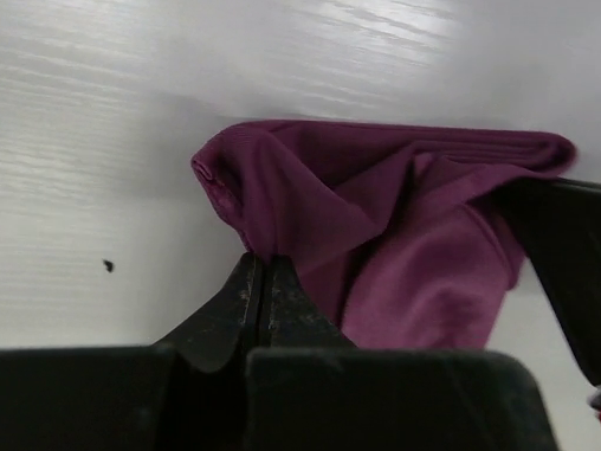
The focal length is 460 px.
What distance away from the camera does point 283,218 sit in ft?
0.497

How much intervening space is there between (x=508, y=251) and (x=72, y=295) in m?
0.180

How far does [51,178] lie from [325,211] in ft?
0.315

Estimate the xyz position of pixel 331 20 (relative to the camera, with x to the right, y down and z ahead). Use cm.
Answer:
(1.0, -6.9, 15.4)

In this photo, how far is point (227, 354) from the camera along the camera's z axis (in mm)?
72

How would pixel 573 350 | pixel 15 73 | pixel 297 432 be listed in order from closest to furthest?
pixel 297 432 < pixel 15 73 < pixel 573 350

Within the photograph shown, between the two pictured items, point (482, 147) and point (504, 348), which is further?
point (504, 348)

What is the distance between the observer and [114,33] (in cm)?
14.1

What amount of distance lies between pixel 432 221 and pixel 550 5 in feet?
0.292

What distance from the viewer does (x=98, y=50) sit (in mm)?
142

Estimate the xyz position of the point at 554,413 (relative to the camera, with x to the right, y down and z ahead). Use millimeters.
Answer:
(150, 111, 279)

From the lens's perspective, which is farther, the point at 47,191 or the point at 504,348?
the point at 504,348

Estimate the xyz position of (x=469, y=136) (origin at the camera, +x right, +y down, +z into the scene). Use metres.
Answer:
(0.064, -0.034, 0.177)

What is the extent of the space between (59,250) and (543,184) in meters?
0.182

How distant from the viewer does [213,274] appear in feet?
0.616

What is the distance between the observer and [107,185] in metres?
0.162

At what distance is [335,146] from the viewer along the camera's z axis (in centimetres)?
16.7

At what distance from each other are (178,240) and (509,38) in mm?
145

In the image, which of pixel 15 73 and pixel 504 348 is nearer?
pixel 15 73

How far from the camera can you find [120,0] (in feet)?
0.451

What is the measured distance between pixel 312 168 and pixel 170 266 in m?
0.068

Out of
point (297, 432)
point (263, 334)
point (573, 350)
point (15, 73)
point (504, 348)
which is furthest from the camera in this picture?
point (504, 348)

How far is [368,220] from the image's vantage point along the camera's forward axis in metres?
0.168
